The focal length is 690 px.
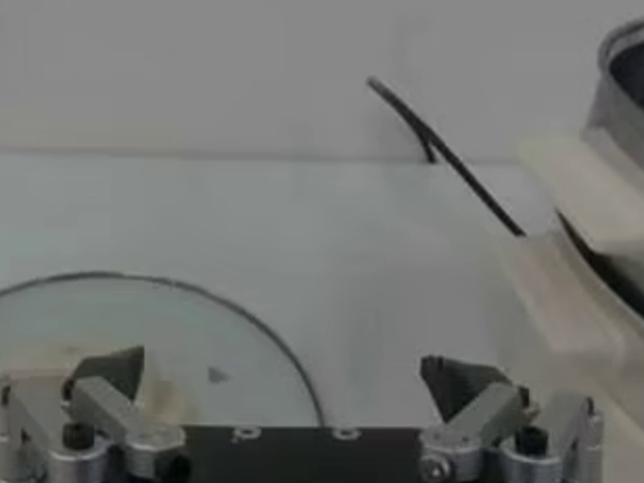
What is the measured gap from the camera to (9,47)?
56.2 centimetres

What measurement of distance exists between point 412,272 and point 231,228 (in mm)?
149

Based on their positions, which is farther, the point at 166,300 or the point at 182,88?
the point at 182,88

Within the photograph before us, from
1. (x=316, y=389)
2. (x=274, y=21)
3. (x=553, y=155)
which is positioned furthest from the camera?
(x=274, y=21)

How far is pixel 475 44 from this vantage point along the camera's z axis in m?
0.626

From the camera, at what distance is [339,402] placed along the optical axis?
0.438 m

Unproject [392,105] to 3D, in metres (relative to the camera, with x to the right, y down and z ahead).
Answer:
(0.063, -0.126, 0.640)

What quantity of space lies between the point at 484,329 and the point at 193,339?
0.205 meters

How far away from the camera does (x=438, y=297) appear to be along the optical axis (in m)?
0.528

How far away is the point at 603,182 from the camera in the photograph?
296 millimetres

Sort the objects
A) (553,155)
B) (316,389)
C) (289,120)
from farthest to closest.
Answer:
1. (289,120)
2. (316,389)
3. (553,155)

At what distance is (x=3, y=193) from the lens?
1.858 ft

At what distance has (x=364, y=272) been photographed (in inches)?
21.27

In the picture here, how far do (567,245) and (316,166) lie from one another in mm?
338

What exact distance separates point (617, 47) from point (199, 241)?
323 mm

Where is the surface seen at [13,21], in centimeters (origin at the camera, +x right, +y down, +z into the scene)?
(-26.3, -18.7, 55.1)

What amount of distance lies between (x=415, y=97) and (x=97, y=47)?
29.3cm

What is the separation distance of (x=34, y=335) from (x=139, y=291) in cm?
7.8

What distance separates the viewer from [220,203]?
0.592 meters

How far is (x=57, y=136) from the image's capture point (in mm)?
619

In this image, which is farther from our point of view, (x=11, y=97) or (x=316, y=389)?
(x=11, y=97)

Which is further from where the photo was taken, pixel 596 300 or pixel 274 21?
pixel 274 21

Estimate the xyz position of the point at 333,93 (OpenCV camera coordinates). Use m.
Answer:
(0.009, -0.137, 0.633)
